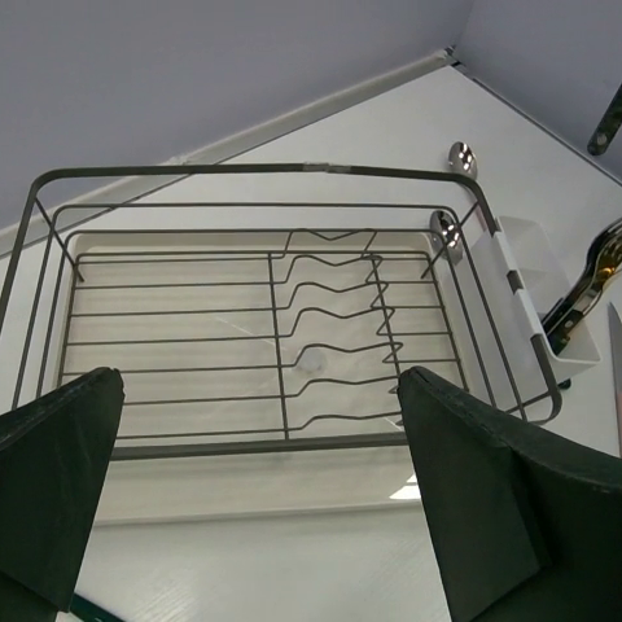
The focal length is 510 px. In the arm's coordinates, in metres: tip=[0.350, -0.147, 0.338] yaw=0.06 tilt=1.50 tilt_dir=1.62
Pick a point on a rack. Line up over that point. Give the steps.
Rack: pixel (250, 170)
Going straight down, the gripper lands at: (246, 560)
Error right in the image: about -0.007 m
Error up in the image: about 0.299 m
Image right, in the arm's axes = (cos(yaw), sin(yaw)) = (cos(0.06), sin(0.06)) = (0.998, 0.060)
Image up, in the arm's axes = (-sin(yaw), cos(yaw)) = (-0.060, 0.998)
Move = error right * image right + error up * image up = -0.007 * (0.998, 0.060) + 0.299 * (-0.060, 0.998) = (-0.025, 0.298) m
New position = tip + move = (0.350, -0.147) + (-0.025, 0.298) = (0.325, 0.151) m
Length of the move = sqrt((-0.025)^2 + 0.298^2) = 0.299 m
Already lined up (within 0.02 m)? 0.299 >= 0.02, so no
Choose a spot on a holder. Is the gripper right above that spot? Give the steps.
Holder: pixel (535, 279)
Going straight down, the gripper lands at: (246, 560)
Error right in the image: about 0.246 m
Error up in the image: about 0.206 m
Image right, in the arm's axes = (cos(yaw), sin(yaw)) = (cos(0.06), sin(0.06)) = (0.998, 0.060)
Image up, in the arm's axes = (-sin(yaw), cos(yaw)) = (-0.060, 0.998)
Move = error right * image right + error up * image up = 0.246 * (0.998, 0.060) + 0.206 * (-0.060, 0.998) = (0.233, 0.220) m
New position = tip + move = (0.350, -0.147) + (0.233, 0.220) = (0.583, 0.073) m
Length of the move = sqrt(0.233^2 + 0.220^2) = 0.320 m
Lined up (within 0.02 m)? 0.320 >= 0.02, so no
